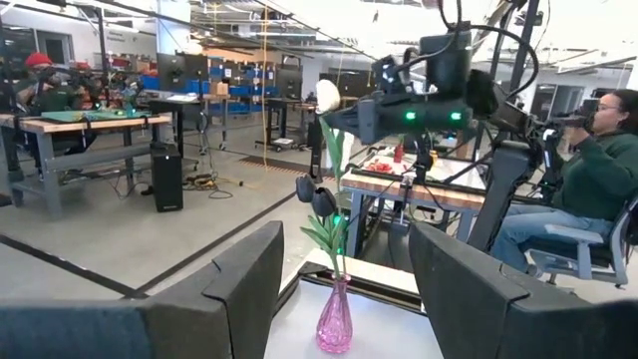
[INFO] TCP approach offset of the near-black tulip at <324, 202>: 0.337 metres
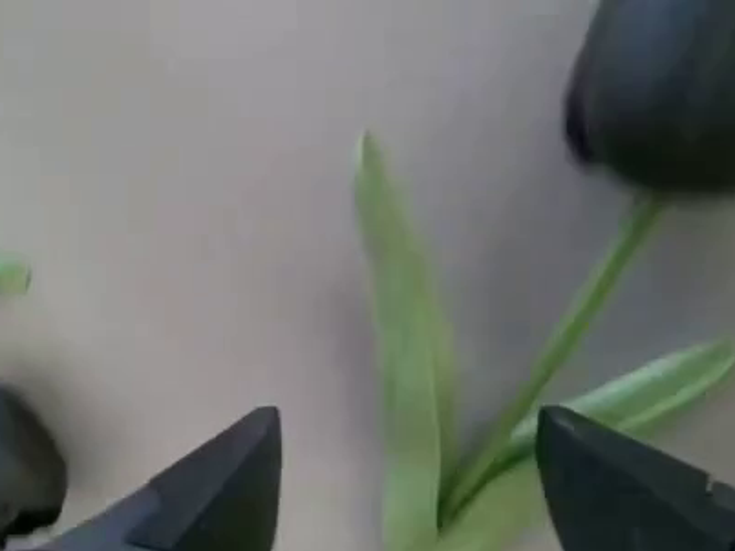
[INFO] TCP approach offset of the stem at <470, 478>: 0.012 metres
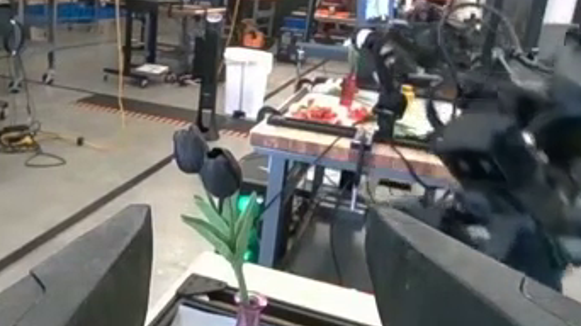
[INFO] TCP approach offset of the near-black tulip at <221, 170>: 0.339 metres
